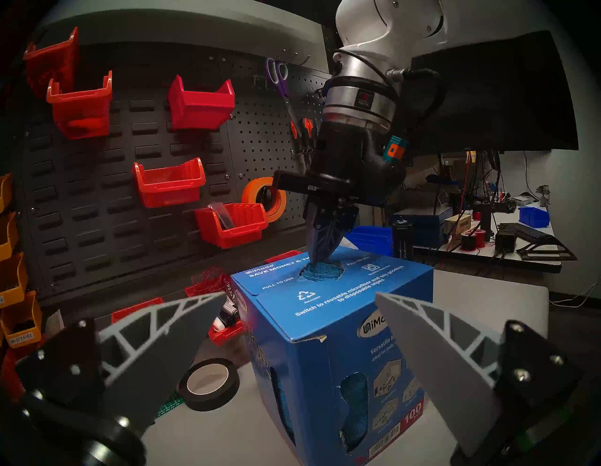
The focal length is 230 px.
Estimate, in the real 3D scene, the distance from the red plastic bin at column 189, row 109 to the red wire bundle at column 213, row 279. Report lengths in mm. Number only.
358

